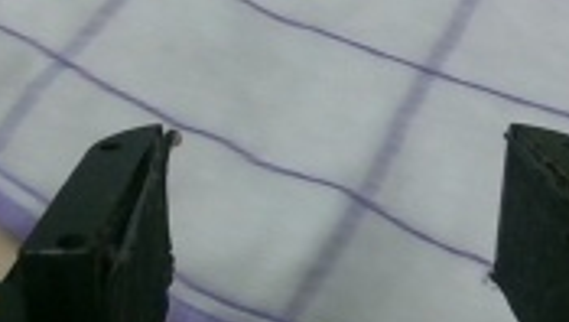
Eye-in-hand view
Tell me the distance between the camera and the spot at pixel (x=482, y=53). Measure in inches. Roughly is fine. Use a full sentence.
The image puts the spot at pixel (x=482, y=53) at a depth of 7 inches.

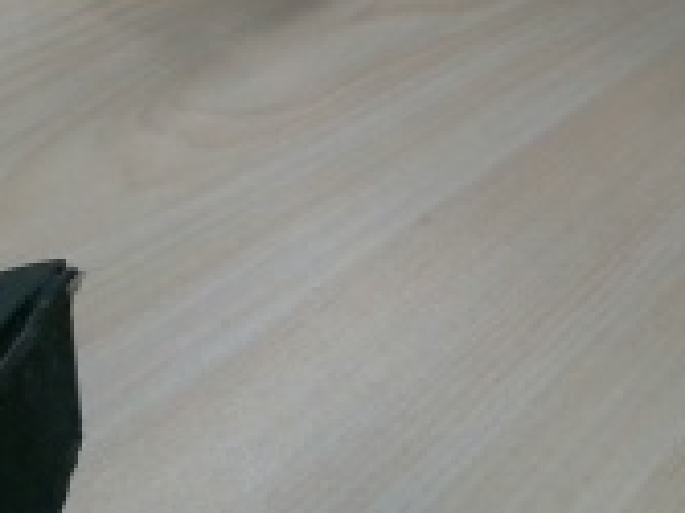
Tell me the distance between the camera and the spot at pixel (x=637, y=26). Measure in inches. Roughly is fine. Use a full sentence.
The image puts the spot at pixel (x=637, y=26) at a depth of 12 inches.

